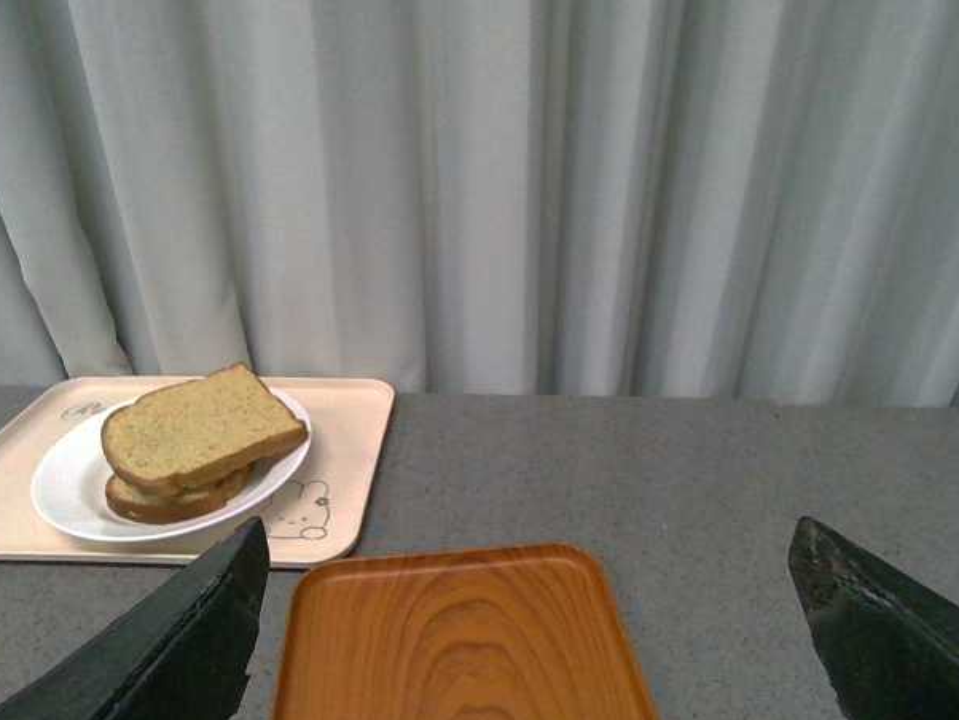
You're trying to reach the squarish tan speckled bread slice located at [185, 434]. Move left or right?
Left.
Along the gripper's pointing direction, how far is the fingertip plane from the squarish tan speckled bread slice located at [185, 434]?
About 331mm.
Determine, in the wrist camera frame, whether the TCP must shift up or down to point straight at the orange wood-grain tray located at [489, 653].
Down.
how far do the fingers have to go forward to get to the orange wood-grain tray located at [489, 653]
About 188mm.
